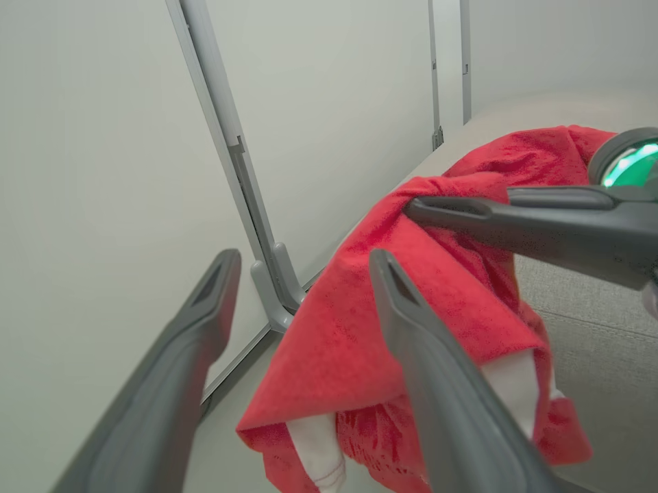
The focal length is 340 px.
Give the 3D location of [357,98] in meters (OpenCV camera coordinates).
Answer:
(0.085, -0.438, 0.978)

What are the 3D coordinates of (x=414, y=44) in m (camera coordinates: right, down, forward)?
(0.317, -0.750, 1.217)

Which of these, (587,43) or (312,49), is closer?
(312,49)

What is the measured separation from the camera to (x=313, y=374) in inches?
4.60

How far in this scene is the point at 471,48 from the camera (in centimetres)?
128.6

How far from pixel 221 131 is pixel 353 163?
481 millimetres

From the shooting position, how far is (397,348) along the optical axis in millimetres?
79

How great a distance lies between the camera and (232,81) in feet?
2.034

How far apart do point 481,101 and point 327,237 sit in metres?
0.945

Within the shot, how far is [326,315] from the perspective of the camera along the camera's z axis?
125 millimetres

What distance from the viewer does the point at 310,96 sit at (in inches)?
31.83

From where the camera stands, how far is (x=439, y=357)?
2.57 inches

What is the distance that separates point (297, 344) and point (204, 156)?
559 millimetres

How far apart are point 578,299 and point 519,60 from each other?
1216 millimetres

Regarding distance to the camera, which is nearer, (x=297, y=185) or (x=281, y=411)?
(x=281, y=411)

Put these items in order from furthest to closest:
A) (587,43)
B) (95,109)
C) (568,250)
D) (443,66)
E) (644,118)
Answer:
(443,66)
(587,43)
(644,118)
(95,109)
(568,250)

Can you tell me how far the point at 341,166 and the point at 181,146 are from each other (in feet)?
1.651

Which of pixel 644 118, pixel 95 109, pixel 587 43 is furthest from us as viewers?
pixel 587 43

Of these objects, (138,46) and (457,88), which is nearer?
(138,46)

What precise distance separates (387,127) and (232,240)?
0.742 m

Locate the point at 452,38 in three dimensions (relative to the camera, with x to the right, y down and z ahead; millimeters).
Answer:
(491, -828, 1300)

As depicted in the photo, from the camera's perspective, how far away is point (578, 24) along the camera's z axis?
102.8cm

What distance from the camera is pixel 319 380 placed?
0.380 feet
